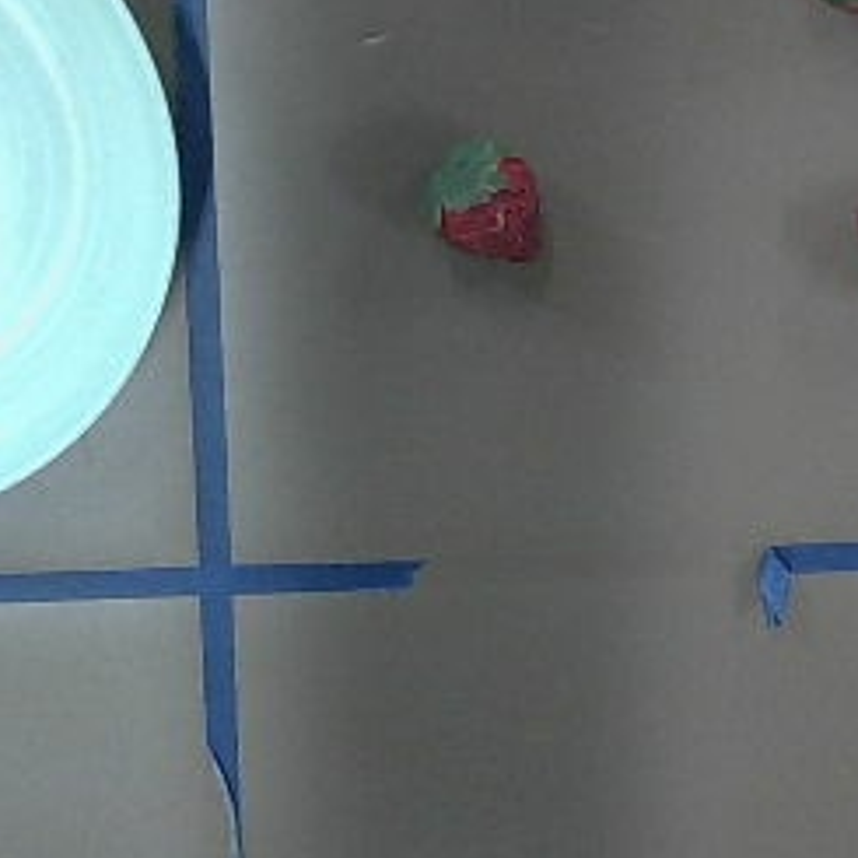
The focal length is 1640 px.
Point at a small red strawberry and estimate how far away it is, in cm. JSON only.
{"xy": [478, 190], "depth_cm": 45.9}
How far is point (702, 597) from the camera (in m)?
0.51
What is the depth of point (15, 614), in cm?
50.4
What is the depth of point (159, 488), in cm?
49.2
